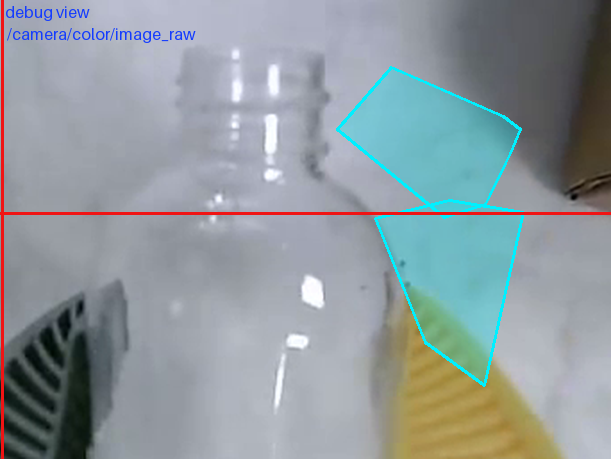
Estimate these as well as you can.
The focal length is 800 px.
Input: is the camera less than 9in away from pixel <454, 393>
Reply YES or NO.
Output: YES.
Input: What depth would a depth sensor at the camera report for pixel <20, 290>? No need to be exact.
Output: 6in.
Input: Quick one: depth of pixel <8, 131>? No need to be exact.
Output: 6in.
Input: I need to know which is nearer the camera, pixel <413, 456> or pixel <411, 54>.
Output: Pixel <413, 456>.
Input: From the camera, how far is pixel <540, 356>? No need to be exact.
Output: 7in.
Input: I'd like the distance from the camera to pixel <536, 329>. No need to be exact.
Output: 7in.
